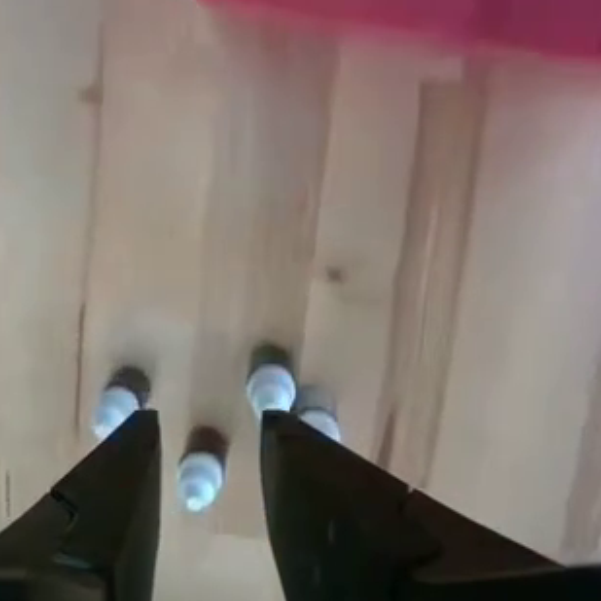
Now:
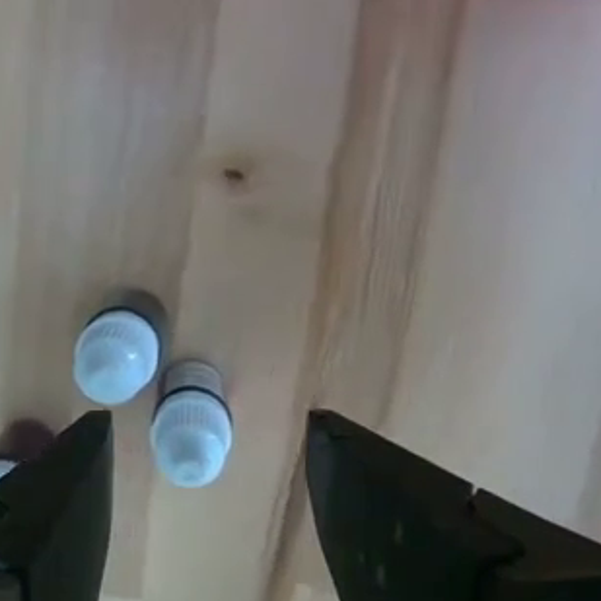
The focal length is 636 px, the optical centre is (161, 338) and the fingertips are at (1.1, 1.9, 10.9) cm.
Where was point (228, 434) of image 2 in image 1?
[340, 436]
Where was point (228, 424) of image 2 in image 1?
[337, 428]
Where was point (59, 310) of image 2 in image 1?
[225, 360]
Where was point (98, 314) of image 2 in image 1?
[255, 366]
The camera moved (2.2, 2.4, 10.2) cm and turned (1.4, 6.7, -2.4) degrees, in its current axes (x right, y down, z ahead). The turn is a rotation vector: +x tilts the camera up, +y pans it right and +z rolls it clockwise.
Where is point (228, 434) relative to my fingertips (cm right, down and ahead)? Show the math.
Match in image 1: (340, 436)
Lens distortion: small
Without the rotation = (340, 436) rotated by (-1.4, -6.7, 2.4) degrees = (258, 455)
Shift in x = 258 - 228 = 30 px
Pixels from centre = 258 - 161 = 97 px
Depth = (focal length * move right - pixels from centre * move ahead) / shift = (636 * 2.2 - 97 * 10.2) / 30 = (1399.2 - 989.4) / 30 = 409.8 / 30 = 13.7 cm
Right of the camera = (x - centre x) * depth / focal length = (228 - 161) * 13.7 / 636 = 1.4 cm
Down from the camera = (y - centre y) * depth / focal length = (434 - 338) * 13.7 / 636 = 2.1 cm
Offset = (right, down, depth) - fingertips = (1.4, 2.1, 13.7) - (1.1, 1.9, 10.9) = (0.3, 0.2, 2.8) cm
Between the fingers? no
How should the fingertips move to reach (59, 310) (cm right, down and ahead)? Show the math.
Match in image 1: (225, 360)
Lens distortion: small
Without the rotation = (225, 360) rotated by (-1.4, -6.7, 2.4) degrees = (149, 377)
Shift in x = 149 - 59 = 90 px
Pixels from centre = 149 - 161 = -12 px
Depth = (focal length * move right - pixels from centre * move ahead) / shift = (636 * 2.2 - (-12) * 10.2) / 90 = (1399.2 - (-122.4)) / 90 = 1521.6 / 90 = 16.9 cm
Right of the camera = (x - centre x) * depth / focal length = (59 - 161) * 16.9 / 636 = -2.7 cm
Down from the camera = (y - centre y) * depth / focal length = (310 - 338) * 16.9 / 636 = -0.7 cm
Offset = (right, down, depth) - fingertips = (-2.7, -0.7, 16.9) - (1.1, 1.9, 10.9) = (-3.8, -2.6, 6.0) cm
Between the fingers? no
